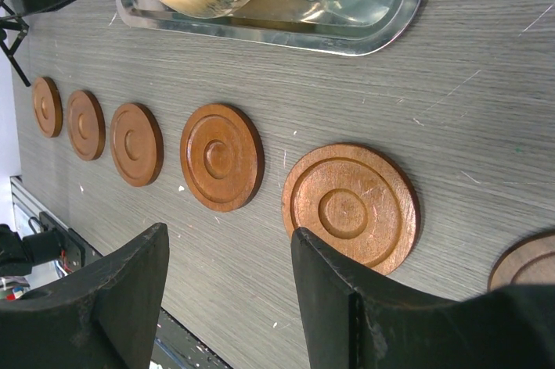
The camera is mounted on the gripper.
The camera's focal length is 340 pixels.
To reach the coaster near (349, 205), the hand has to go right.
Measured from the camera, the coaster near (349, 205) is 10.3 in away.
